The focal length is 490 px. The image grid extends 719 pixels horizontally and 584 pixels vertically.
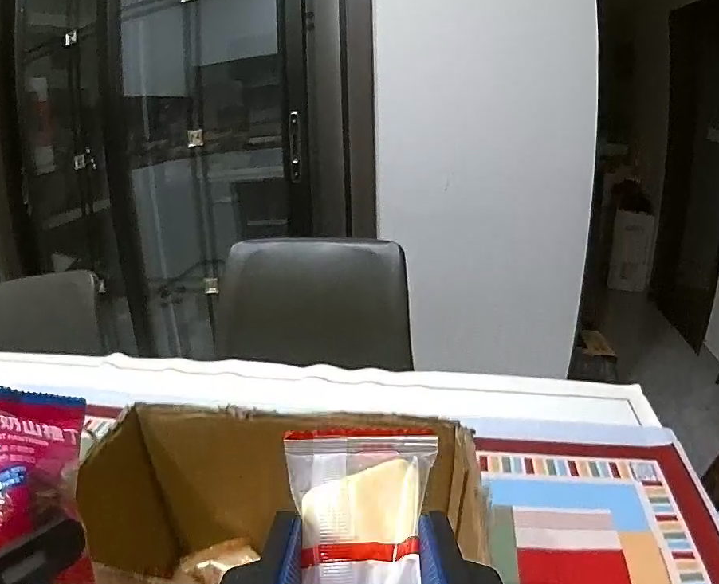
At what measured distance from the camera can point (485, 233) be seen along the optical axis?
132.7cm

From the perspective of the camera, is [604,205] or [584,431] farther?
[604,205]

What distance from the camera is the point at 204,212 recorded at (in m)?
1.588

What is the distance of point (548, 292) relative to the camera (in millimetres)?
1349

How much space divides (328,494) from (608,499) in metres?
0.408

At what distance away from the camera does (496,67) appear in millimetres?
1174

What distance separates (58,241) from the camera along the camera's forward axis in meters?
1.767

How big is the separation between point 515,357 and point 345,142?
807 mm

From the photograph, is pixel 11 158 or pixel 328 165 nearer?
pixel 328 165

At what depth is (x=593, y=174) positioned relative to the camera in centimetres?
122.0

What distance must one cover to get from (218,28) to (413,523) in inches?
63.31

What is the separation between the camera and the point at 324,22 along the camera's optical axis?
1.307m

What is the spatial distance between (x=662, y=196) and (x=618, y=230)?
422 mm

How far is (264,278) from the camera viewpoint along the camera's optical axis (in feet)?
3.174

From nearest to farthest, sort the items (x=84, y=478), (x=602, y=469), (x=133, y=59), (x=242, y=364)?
(x=84, y=478)
(x=602, y=469)
(x=242, y=364)
(x=133, y=59)

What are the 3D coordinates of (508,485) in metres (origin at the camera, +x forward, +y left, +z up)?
(0.439, -0.148, -0.185)

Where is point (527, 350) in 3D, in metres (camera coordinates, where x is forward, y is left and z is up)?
(1.418, -0.506, -0.165)
